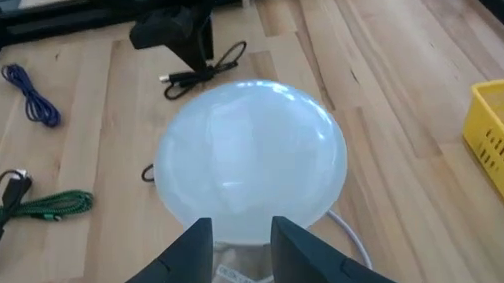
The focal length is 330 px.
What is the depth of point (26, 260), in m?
0.32
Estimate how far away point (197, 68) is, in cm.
38.0
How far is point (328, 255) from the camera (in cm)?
7.6
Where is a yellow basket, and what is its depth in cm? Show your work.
Pixel: (502, 106)
Edge pixels: (499, 80), (499, 191)
Size in pixels = 191 − 80 = 111 px
Real size ≈ 10.1 cm
Distance from the camera = focal length × real size / size in pixels = 330 × 10.1 / 111 = 30.0 cm
